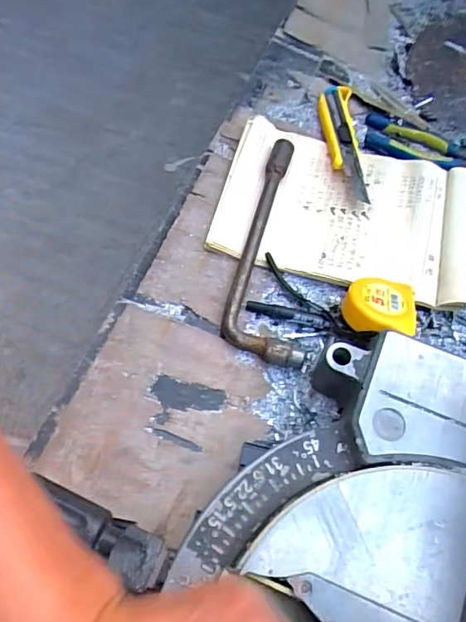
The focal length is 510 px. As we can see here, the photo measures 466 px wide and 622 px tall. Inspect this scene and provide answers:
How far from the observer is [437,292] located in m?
0.519

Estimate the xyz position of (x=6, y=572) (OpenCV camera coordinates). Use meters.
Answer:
(-0.106, 0.122, 0.237)

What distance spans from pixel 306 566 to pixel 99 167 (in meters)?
1.272

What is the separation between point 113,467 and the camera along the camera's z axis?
17.39 inches

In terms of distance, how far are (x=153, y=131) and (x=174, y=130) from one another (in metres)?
0.060

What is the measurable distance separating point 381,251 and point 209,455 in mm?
272

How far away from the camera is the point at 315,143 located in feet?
1.955

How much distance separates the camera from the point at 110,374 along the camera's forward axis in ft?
1.570

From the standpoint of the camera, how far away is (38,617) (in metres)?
0.236

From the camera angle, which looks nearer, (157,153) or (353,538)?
(353,538)

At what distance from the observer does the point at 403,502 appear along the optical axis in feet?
1.206

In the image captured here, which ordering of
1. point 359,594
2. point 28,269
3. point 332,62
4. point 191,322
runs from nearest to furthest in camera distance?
point 359,594
point 191,322
point 332,62
point 28,269

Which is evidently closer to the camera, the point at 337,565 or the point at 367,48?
the point at 337,565

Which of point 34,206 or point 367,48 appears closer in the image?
point 367,48

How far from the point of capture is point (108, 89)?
1.501 meters

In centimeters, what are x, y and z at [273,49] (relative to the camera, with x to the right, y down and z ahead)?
(5.1, -33.2, 65.3)

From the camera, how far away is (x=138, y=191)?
1.394 metres

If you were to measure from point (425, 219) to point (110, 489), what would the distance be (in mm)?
420

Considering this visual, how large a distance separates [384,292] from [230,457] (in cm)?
20.9

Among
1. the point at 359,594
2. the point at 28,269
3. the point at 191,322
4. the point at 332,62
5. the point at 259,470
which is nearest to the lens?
the point at 359,594

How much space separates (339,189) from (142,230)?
855 millimetres

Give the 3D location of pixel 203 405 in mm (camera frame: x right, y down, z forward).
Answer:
(-27, 87, 470)

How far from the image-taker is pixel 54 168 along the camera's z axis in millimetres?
1399
